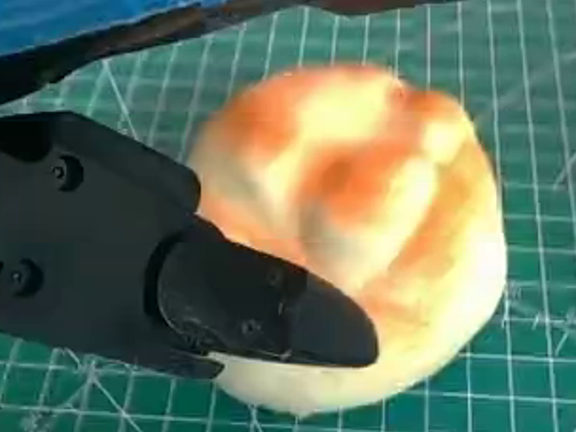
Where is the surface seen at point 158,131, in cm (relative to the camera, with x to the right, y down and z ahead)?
(-3.6, -2.4, 21.2)

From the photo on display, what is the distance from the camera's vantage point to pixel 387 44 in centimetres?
22.6

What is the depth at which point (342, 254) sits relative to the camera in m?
0.14

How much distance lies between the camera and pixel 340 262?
0.14 metres

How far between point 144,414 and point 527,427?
86mm

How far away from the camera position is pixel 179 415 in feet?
0.56

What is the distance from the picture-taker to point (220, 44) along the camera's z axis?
0.23m

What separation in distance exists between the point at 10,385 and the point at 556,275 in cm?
13.3

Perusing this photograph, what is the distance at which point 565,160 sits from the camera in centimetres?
20.2

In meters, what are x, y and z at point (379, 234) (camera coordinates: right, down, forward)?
(0.017, 0.003, 0.137)

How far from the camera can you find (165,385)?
0.17 metres

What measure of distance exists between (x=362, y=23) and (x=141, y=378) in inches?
4.98

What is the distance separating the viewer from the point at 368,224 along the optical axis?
0.449ft

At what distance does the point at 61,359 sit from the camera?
0.584ft

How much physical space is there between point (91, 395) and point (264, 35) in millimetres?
118

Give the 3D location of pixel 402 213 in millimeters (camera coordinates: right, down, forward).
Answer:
(22, -1, 139)

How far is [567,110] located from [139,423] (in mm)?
144
